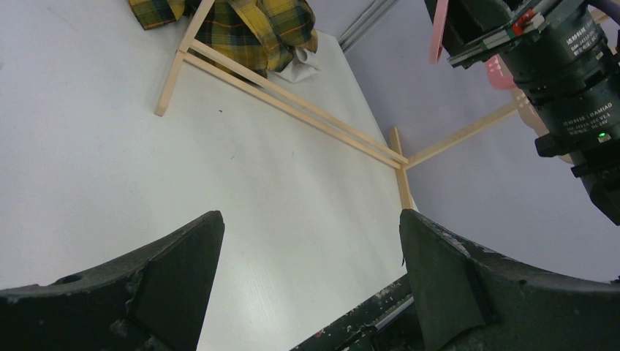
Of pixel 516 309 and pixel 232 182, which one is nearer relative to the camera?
pixel 516 309

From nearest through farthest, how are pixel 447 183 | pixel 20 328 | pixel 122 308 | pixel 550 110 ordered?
pixel 20 328
pixel 122 308
pixel 550 110
pixel 447 183

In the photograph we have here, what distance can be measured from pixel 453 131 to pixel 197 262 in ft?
2.67

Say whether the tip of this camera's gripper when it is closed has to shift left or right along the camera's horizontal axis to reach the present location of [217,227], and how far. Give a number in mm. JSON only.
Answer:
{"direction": "left", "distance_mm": 41}

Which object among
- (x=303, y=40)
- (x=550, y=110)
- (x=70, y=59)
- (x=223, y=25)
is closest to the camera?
(x=550, y=110)

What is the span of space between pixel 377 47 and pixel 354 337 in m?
0.77

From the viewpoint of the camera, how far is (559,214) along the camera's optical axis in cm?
67.8

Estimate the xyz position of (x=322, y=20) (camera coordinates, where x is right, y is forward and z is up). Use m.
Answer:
(0.022, 0.884, 0.438)

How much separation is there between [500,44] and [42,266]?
449 millimetres

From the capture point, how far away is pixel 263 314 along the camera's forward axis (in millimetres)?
444

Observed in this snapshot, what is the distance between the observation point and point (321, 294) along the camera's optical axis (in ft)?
1.72

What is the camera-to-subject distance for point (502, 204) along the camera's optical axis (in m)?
0.75

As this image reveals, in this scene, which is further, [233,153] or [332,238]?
[332,238]

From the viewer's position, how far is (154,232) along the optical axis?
0.40 metres

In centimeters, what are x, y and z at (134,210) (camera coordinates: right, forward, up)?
(-22.5, 39.2, -4.3)

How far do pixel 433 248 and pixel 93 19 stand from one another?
1.908ft

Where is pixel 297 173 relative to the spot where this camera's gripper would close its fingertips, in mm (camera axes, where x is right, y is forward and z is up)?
(-32, 457, 25)

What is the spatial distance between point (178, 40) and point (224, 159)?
239 millimetres

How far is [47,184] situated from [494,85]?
0.54 meters

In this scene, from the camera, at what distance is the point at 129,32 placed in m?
0.50

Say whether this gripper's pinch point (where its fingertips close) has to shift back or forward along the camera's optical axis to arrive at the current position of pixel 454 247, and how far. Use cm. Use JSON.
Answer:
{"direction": "back", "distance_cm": 5.4}

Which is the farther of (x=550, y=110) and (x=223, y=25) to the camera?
(x=223, y=25)

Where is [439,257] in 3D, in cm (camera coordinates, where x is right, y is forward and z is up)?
(4.0, 10.1, -2.6)

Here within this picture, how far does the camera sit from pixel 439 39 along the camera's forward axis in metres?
0.23

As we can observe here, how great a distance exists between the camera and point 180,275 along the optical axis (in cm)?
10.1

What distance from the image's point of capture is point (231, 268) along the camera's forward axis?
0.44 metres

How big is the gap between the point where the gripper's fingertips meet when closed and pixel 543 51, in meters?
0.20
